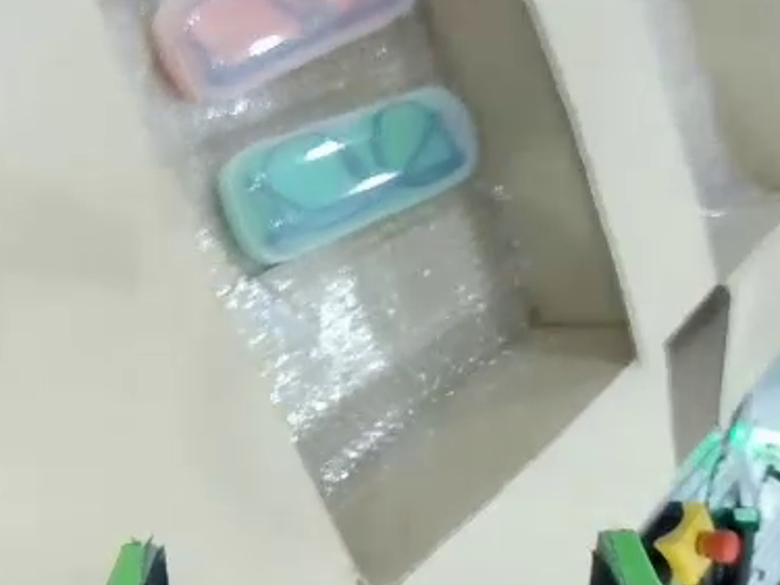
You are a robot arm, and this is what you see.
Query: I'd like to know the width of the green case near [348, 173]. Use meters. Format: JSON
Result: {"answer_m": 0.061}
Query: what is distance of the pink case near [288, 7] to the camera
Use meters. Format: JSON
Result: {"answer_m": 0.383}
Query: How far is the green case near [348, 173] away from the pink case near [288, 7], in meters? Format: JSON
Result: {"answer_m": 0.101}
